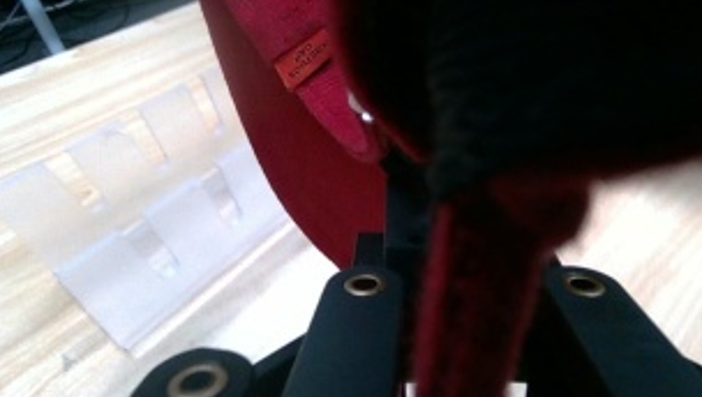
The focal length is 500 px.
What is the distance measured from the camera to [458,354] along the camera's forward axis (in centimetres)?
7.0

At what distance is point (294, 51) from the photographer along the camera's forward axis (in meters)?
0.13

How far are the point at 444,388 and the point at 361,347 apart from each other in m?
0.02

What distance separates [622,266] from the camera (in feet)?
1.01

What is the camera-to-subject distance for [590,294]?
7.1cm

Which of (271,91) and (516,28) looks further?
(271,91)

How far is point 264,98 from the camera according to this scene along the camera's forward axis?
16.1 cm

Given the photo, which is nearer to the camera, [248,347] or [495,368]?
[495,368]

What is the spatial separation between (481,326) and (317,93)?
3.32 inches

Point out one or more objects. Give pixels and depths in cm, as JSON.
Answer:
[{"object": "red fabric", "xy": [310, 144], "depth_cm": 16.1}]

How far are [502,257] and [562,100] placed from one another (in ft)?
0.07

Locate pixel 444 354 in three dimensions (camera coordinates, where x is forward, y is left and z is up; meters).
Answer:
(0.072, -0.013, -0.022)

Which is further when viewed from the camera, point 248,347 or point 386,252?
point 248,347

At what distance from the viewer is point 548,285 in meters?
0.07

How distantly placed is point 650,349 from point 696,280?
296 millimetres

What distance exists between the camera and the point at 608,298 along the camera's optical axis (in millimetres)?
69

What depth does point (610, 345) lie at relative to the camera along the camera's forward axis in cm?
6.0

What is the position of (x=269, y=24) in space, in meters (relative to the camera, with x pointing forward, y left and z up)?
(0.133, 0.021, 0.046)
